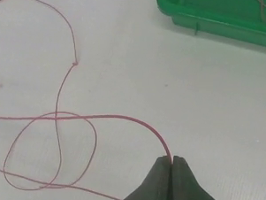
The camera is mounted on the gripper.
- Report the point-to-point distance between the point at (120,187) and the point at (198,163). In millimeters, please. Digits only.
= 97
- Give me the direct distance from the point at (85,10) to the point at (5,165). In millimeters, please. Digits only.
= 227
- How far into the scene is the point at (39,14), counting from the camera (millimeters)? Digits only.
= 498
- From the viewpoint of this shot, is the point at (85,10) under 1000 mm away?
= yep
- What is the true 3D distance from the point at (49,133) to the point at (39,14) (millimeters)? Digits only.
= 168
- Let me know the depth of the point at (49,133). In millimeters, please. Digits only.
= 447
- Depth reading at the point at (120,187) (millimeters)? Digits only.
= 411
